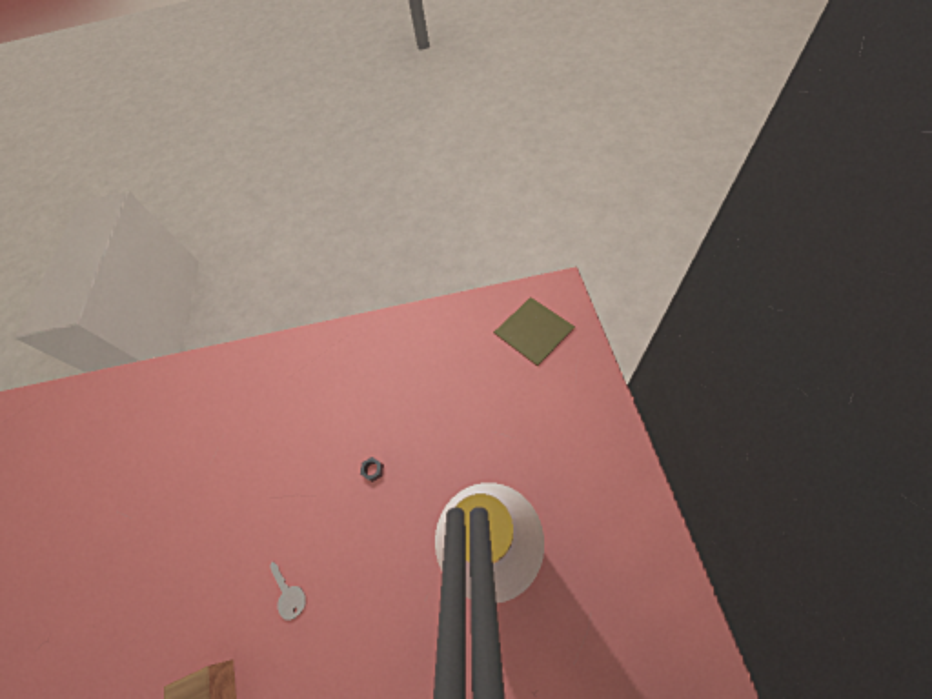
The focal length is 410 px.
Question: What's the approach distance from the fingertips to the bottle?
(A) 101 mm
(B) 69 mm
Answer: (B) 69 mm

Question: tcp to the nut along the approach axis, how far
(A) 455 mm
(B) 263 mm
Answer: (B) 263 mm

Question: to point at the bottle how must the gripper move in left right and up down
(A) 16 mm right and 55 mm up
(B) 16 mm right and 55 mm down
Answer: (B) 16 mm right and 55 mm down

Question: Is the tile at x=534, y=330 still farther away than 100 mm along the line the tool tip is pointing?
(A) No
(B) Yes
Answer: (B) Yes

